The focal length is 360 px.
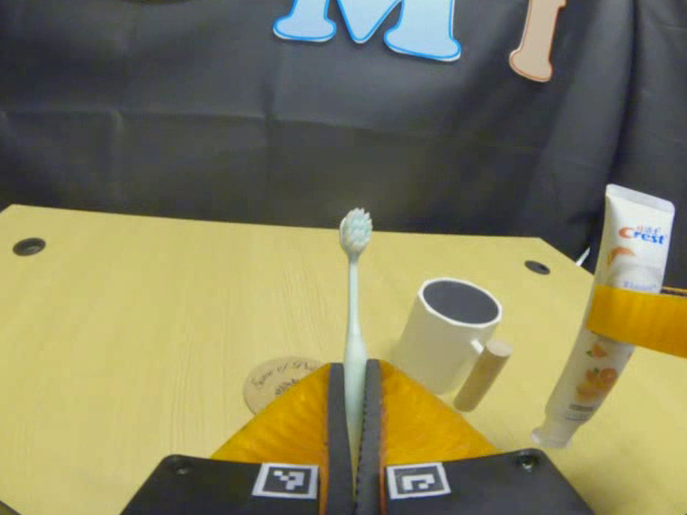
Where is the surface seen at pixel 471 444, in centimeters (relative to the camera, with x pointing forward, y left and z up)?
(8.5, -3.6, -6.3)

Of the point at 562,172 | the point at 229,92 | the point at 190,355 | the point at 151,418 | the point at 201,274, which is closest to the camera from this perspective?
the point at 151,418

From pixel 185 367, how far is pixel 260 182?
1.699 ft

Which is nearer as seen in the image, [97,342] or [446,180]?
[97,342]

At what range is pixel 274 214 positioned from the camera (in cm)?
77.4

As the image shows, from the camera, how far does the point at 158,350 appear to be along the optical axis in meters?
0.324

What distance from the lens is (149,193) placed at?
2.306ft

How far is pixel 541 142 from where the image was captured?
29.57 inches

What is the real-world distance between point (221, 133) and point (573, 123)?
0.874 m

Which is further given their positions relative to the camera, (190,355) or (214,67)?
(214,67)

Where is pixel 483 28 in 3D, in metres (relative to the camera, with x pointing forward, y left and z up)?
(0.584, -0.312, 0.567)

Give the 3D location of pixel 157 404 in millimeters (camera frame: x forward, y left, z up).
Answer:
(260, 165, -154)

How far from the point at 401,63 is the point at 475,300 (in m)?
0.574

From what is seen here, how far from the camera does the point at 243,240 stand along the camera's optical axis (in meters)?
0.596

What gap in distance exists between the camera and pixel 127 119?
0.601 meters

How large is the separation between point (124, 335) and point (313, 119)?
0.570 m

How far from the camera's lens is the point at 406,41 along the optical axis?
23.57 inches

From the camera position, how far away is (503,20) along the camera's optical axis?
22.53 inches

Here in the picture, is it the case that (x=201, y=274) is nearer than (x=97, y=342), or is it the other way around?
(x=97, y=342)

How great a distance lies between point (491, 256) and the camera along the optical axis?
67.5 cm

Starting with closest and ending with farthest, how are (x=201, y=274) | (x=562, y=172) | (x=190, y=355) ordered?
(x=190, y=355), (x=201, y=274), (x=562, y=172)

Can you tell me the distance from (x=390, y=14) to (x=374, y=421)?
78.1cm

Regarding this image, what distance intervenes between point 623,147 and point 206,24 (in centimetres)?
115.4
